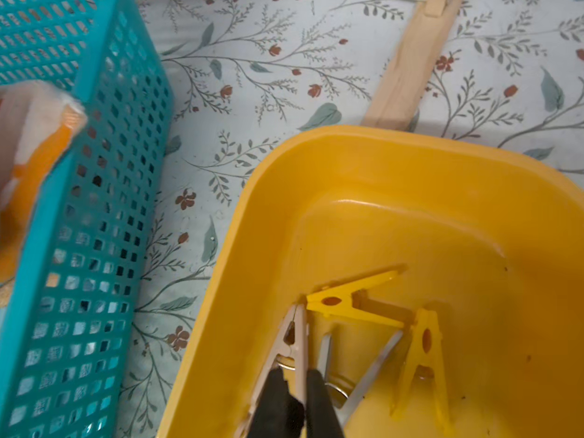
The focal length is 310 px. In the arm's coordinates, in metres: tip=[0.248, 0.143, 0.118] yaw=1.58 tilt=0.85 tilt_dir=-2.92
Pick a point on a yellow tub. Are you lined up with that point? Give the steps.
Yellow tub: at (359, 201)
Spot straight below the gripper: (337, 364)
Offset right in the image ~ 0.020 m
Offset up in the image ~ 0.094 m
Image right, in the arm's axes = (cos(yaw), sin(yaw)) = (cos(1.58), sin(1.58)) = (-0.009, 1.000)
Image up, in the arm's axes = (-sin(yaw), cos(yaw)) = (-1.000, -0.009)
Move = offset right * image right + offset up * image up = 0.020 * (-0.009, 1.000) + 0.094 * (-1.000, -0.009) = (-0.094, 0.019) m
New position = tip + move = (0.248, 0.143) + (-0.094, 0.019) = (0.154, 0.162) m
Distance to move = sqrt((-0.094)**2 + 0.019**2) = 0.096 m
Lined up (within 0.02 m)? 0.096 >= 0.02, so no
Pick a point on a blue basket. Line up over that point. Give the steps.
Blue basket: at (26, 11)
Spot straight below the gripper: (337, 364)
Offset right in the image ~ -0.220 m
Offset up in the image ~ 0.231 m
Image right, in the arm's axes = (cos(yaw), sin(yaw)) = (cos(1.58), sin(1.58)) = (-0.009, 1.000)
Image up, in the arm's axes = (-sin(yaw), cos(yaw)) = (-1.000, -0.009)
Move = offset right * image right + offset up * image up = -0.220 * (-0.009, 1.000) + 0.231 * (-1.000, -0.009) = (-0.229, -0.222) m
New position = tip + move = (0.248, 0.143) + (-0.229, -0.222) = (0.019, -0.079) m
Distance to move = sqrt((-0.229)**2 + (-0.222)**2) = 0.319 m
Lined up before moving (within 0.02 m)? 0.319 >= 0.02, so no
